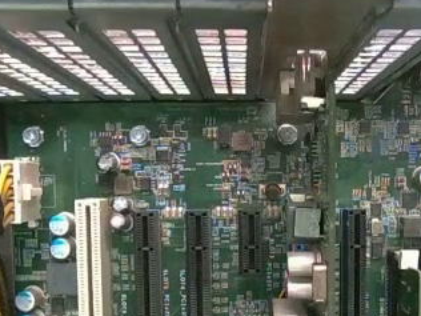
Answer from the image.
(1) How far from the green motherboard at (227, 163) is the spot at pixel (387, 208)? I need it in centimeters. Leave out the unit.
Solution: 6.7
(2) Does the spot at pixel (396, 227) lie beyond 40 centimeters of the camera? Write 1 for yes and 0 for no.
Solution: 0
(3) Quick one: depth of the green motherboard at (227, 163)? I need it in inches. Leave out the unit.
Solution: 8.3
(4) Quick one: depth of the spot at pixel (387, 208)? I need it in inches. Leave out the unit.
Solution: 8.1
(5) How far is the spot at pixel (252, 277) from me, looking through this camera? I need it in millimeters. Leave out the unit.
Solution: 207
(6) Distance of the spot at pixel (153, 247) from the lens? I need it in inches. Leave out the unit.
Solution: 8.1
